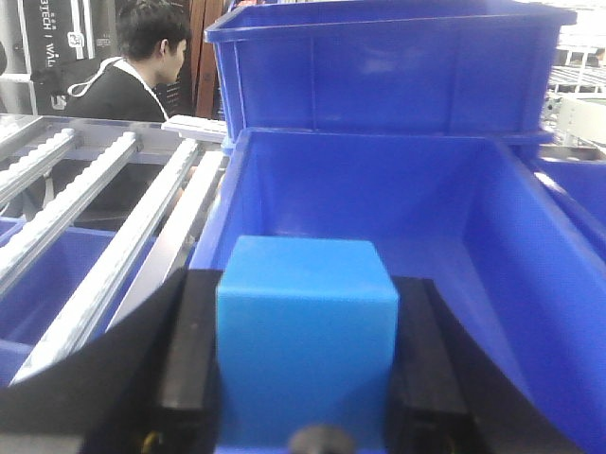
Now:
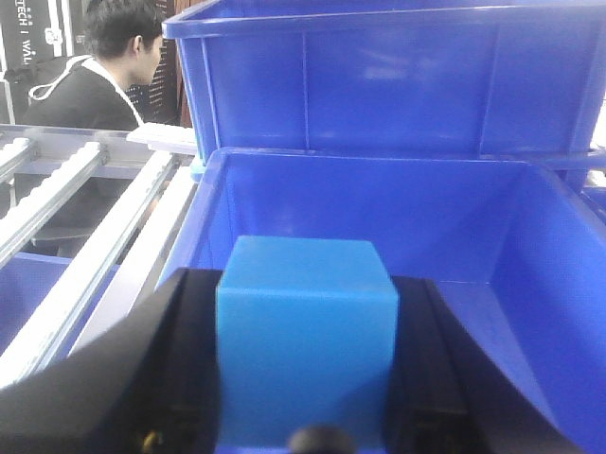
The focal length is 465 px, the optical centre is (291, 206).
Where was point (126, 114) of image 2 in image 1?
[154, 109]
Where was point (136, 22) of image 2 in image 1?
[163, 27]
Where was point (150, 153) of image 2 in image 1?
[179, 141]
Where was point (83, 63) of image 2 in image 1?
[115, 64]
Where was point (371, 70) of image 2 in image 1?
[365, 65]
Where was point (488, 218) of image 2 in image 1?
[458, 183]
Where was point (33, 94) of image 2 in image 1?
[71, 91]
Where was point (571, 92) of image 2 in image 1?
[521, 82]
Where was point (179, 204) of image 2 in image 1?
[208, 181]
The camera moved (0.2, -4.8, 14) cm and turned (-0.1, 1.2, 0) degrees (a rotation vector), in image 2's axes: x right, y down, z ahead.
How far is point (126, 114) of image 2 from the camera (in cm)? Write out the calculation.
Match in image 1: (154, 109)
Lens distortion: small
Corrected for the turn = (154, 109) rotated by (0.1, -1.2, 0) degrees = (143, 108)
Parallax in x = 143 - 126 = 17 px
Pixels from centre = 143 - 291 = -148 px
Depth = (focal length · move right - pixels from centre · move ahead) / parallax = (465 · 0.2 - (-148) · 14) / 17 = (93 - (-2072)) / 17 = 2165 / 17 = 127.4 cm
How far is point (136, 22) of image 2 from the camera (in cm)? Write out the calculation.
Match in image 1: (163, 27)
Lens distortion: small
Corrected for the turn = (163, 27) rotated by (0.1, -1.2, 0) degrees = (152, 25)
Parallax in x = 152 - 136 = 16 px
Pixels from centre = 152 - 291 = -139 px
Depth = (focal length · move right - pixels from centre · move ahead) / parallax = (465 · 0.2 - (-139) · 14) / 16 = (93 - (-1946)) / 16 = 2039 / 16 = 127.4 cm
